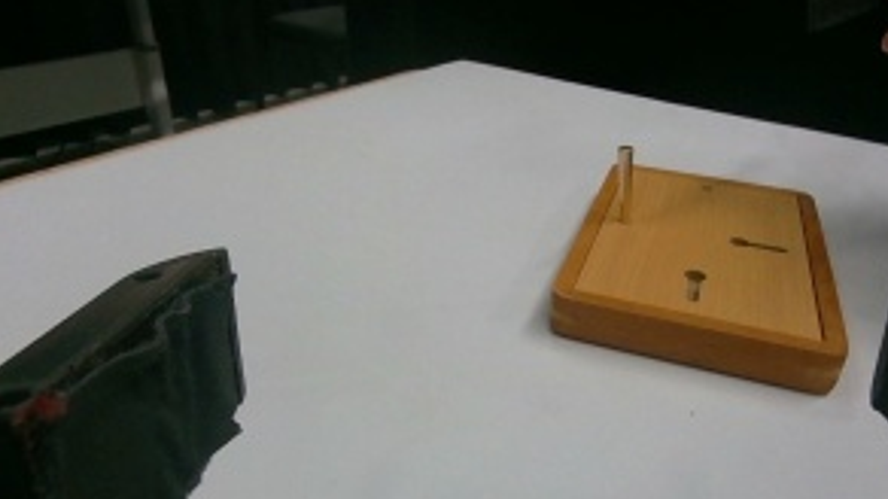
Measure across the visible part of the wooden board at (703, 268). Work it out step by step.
Real size: about 11.7 cm
Edges: (577, 240), (838, 299)
Size in the image = sqrt((838 - 577)^2 + (299 - 240)^2) = 268 px
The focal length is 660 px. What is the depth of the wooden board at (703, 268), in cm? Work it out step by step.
Distance from the camera = focal length * real size / size in the image = 660 * 11.7 / 268 = 28.8 cm
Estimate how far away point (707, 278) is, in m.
0.296
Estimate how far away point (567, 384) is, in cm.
25.8
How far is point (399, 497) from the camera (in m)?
0.207
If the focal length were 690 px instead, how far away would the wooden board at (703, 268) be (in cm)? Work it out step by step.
Distance from the camera = focal length * real size / size in the image = 690 * 11.7 / 268 = 30.1 cm
